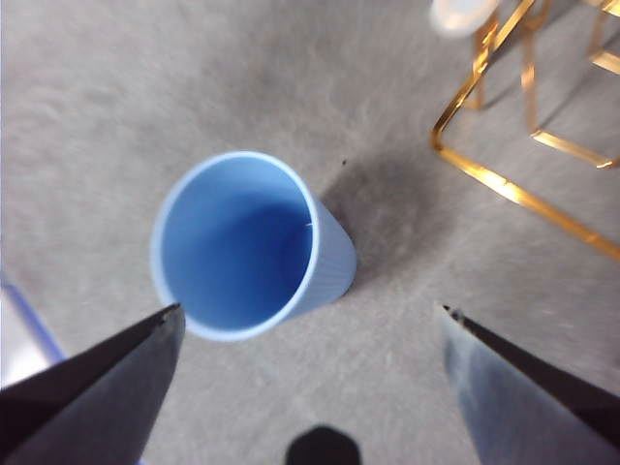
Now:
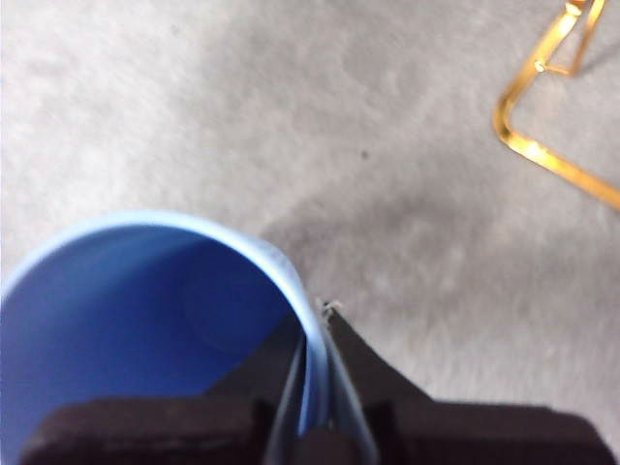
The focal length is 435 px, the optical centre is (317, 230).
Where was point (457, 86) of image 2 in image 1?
[407, 116]
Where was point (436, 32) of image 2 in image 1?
[393, 79]
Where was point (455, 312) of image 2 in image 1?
[405, 269]
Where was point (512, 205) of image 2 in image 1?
[443, 196]
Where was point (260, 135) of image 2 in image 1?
[269, 148]
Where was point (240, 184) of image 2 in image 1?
hidden
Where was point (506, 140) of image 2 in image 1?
[439, 152]
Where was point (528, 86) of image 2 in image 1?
[452, 116]
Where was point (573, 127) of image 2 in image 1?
[481, 143]
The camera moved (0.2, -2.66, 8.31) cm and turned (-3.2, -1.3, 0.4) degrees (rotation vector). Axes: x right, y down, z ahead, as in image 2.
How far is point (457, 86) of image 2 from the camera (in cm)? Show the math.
Same point in image 1: (407, 116)
Lens distortion: small
Corrected for the turn = (407, 116) rotated by (3.2, 1.3, -0.4) degrees = (418, 88)
Disparity in x = 418 − 457 = -39 px
Pixels from centre = 418 − 317 = 101 px
Depth = (focal length × move right − pixels from centre × move ahead) / disparity = (435 × 0.2 − 101 × 8.31) / (-39) = (87 − 839.31) / (-39) = -752.31 / (-39) = 19.3 cm
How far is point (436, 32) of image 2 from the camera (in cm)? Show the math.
Same point in image 1: (393, 79)
Lens distortion: small
Corrected for the turn = (393, 79) rotated by (3.2, 1.3, -0.4) degrees = (404, 50)
Disparity in x = 404 − 436 = -32 px
Pixels from centre = 404 − 317 = 87 px
Depth = (focal length × move right − pixels from centre × move ahead) / disparity = (435 × 0.2 − 87 × 8.31) / (-32) = (87 − 722.97) / (-32) = -635.97 / (-32) = 19.9 cm
